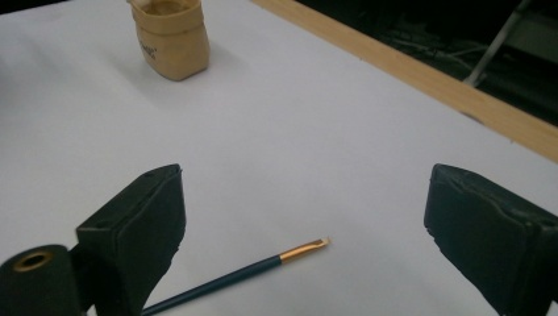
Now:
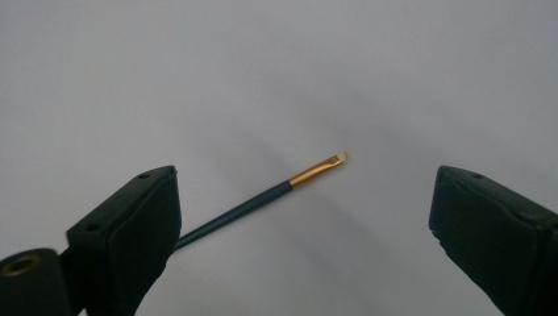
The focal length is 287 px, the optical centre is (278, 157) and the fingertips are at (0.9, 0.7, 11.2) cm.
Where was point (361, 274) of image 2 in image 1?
out of view
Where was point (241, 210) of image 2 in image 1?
[233, 276]
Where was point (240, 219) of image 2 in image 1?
[229, 287]
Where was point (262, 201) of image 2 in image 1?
[253, 271]
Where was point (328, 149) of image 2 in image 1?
[314, 233]
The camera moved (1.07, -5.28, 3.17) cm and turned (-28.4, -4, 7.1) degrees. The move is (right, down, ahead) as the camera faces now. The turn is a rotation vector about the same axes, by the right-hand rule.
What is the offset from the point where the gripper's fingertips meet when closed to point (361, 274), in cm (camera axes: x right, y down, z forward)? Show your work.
Match in image 1: out of view, so can't triangulate
Depth ~ 17.6 cm
Right of the camera = (x - centre x) * depth / focal length = (361 - 278) * 17.6 / 287 = 5.1 cm
Down from the camera = (y - centre y) * depth / focal length = (274 - 157) * 17.6 / 287 = 7.2 cm
From the fingertips = (right, down, depth) - fingertips = (5.1, 7.2, 17.6) - (0.9, 0.7, 11.2) = (4.2, 6.5, 6.4) cm
If I closed now, would that point be between the fingertips? no
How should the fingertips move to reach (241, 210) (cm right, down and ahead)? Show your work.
Match in image 1: (233, 276)
Lens distortion: small
With the camera's turn undone = (233, 276) rotated by (28.4, 4, -7.1) degrees = (262, 130)
Disparity in y = 130 - 210 = -80 px
Pixels from centre = 130 - 157 = -27 px
Depth = (focal length * move down - pixels from centre * move ahead) / disparity = (287 * (-5.28) - (-27) * 3.17) / (-80) = (-1515.36 - (-85.59)) / (-80) = -1429.77 / (-80) = 17.9 cm
Right of the camera = (x - centre x) * depth / focal length = (241 - 278) * 17.9 / 287 = -2.3 cm
Down from the camera = (y - centre y) * depth / focal length = (210 - 157) * 17.9 / 287 = 3.3 cm
From the fingertips = (right, down, depth) - fingertips = (-2.3, 3.3, 17.9) - (0.9, 0.7, 11.2) = (-3.2, 2.6, 6.7) cm
If I closed now, would that point be between the fingertips? no
